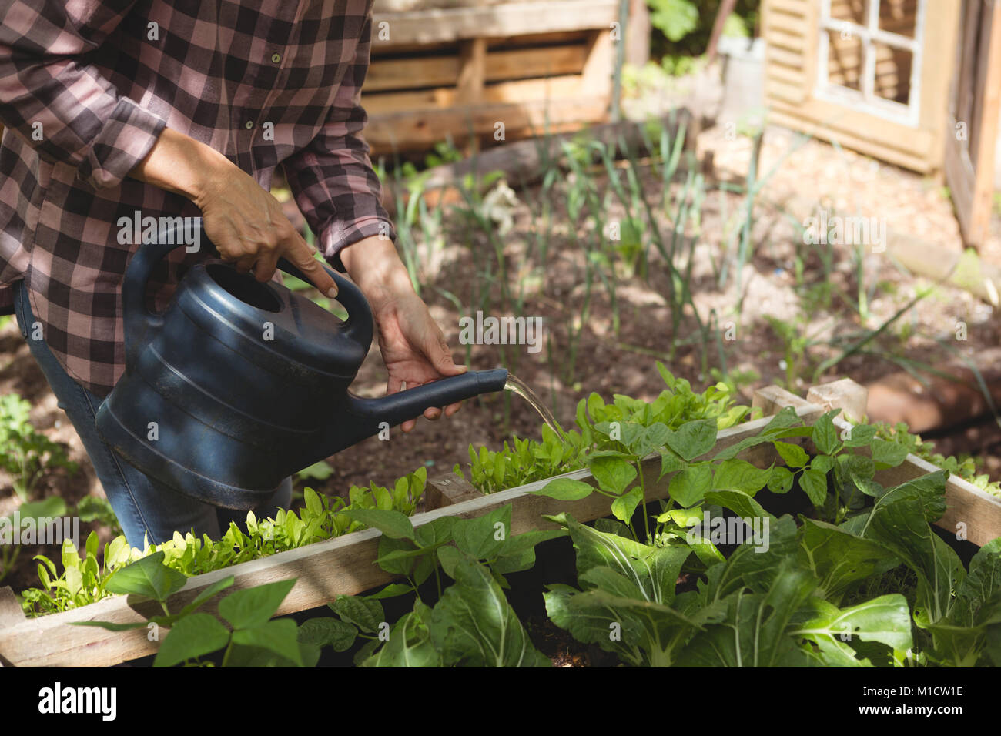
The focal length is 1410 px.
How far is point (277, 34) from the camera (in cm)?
187.1
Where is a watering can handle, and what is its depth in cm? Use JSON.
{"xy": [170, 243], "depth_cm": 170.8}
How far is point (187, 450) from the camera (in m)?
1.694
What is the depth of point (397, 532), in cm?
169.4
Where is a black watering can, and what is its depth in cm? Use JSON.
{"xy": [246, 380], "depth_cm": 166.5}
